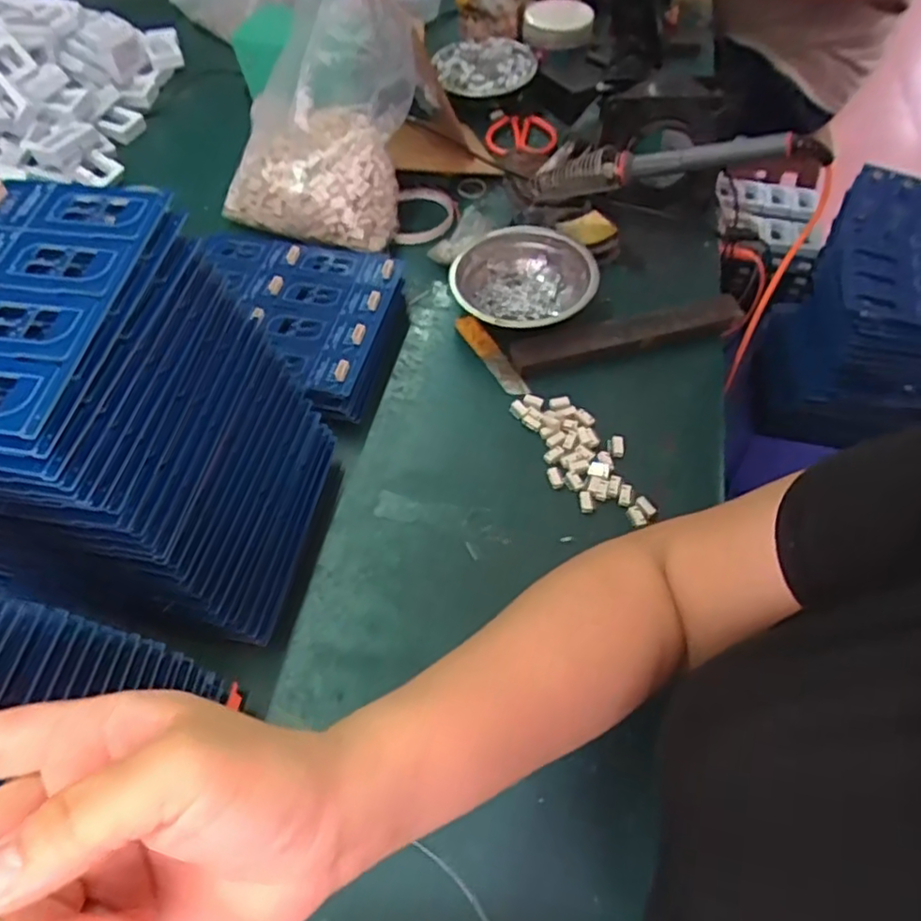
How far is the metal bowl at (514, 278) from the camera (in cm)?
59.6
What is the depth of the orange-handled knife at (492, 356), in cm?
57.7
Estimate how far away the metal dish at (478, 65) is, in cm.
79.9
